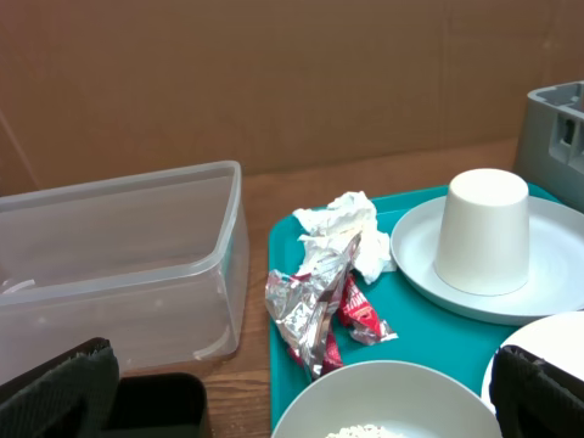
Q1. Relative to the TCP, is the bowl seen at column 388, row 396 off to the right?
A1. yes

Q2. How far forward until the jaws are level with the bowl seen at column 388, row 396? Reply in plain English.
A2. 0.090 m more.

Q3. To line the tool tip up with the bowl seen at column 388, row 396, do you move up or down in the image? Reply in plain English.
A3. Go down.

